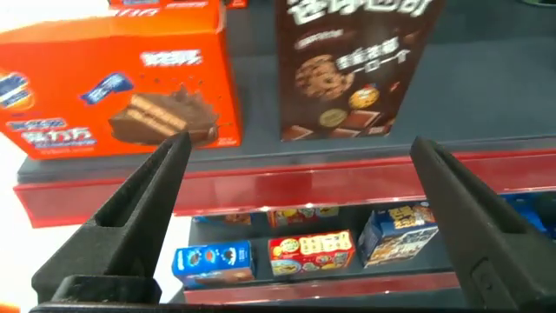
the surface at (369, 113) observed depth (inches) ... 8.3
the brown cookie box at pixel (347, 65) observed depth (inches) ... 6.9
greater camera distance (the surface at (46, 31), the surface at (391, 256)) ... surface at (391, 256)
Euclidean the orange cake box at pixel (122, 78)–the surface at (391, 256) (inches) ... 20.3
relative depth the surface at (292, 137) wrt the surface at (163, 109) (inches) ... 1.2
depth to the orange cake box at pixel (122, 78) (inches) ... 6.9
the surface at (100, 281) camera distance (inches) ... 2.5
